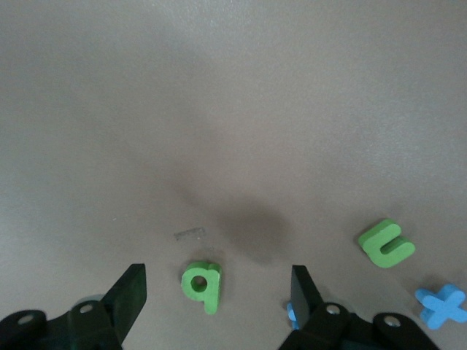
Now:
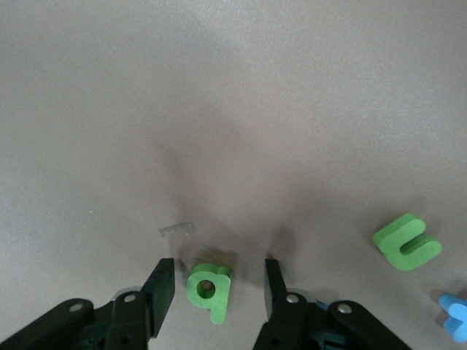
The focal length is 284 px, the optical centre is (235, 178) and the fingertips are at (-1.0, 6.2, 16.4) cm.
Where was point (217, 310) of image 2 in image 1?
[209, 302]
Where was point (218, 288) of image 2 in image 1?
[209, 282]
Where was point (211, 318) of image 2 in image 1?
[205, 309]
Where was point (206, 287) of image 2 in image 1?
[199, 282]
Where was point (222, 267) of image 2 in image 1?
[212, 264]
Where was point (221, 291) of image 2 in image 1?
[212, 285]
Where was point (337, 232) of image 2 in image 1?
[327, 236]
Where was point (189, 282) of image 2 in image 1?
[184, 278]
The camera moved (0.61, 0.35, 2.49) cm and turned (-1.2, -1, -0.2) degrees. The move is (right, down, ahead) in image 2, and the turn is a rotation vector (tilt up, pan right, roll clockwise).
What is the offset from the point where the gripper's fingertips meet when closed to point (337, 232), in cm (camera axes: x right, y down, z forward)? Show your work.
In image 1: (327, 236)
Lens distortion: small
Corrected for the turn = (327, 236) rotated by (1.2, 1, 0.2) degrees = (332, 230)
Shift in x = 332 - 337 = -5 px, too small to triangulate
Depth by eye ~ 14.7 cm
Right of the camera = (x - centre x) * depth / focal length = (337 - 235) * 14.7 / 284 = 5.3 cm
Down from the camera = (y - centre y) * depth / focal length = (232 - 178) * 14.7 / 284 = 2.8 cm
Offset = (right, down, depth) - fingertips = (5.3, 2.8, 14.7) - (-1.0, 6.2, 16.4) = (6.3, -3.4, -1.7) cm
Between the fingers? no
